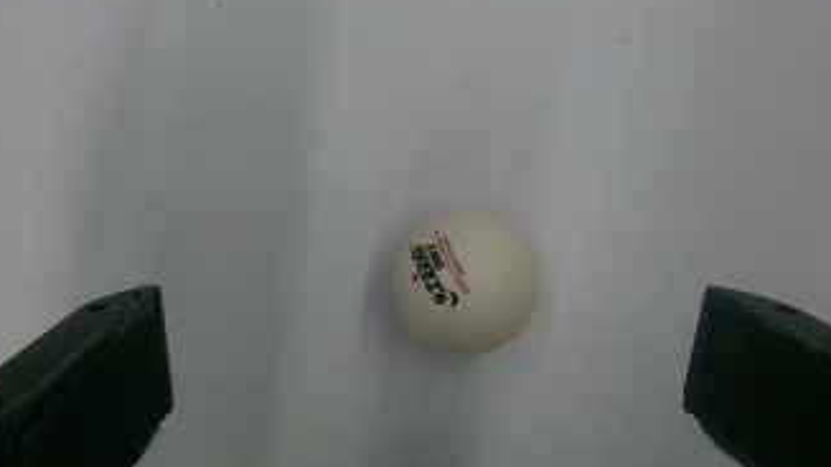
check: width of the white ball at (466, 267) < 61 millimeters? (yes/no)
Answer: yes
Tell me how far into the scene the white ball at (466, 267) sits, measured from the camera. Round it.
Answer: approximately 5 inches
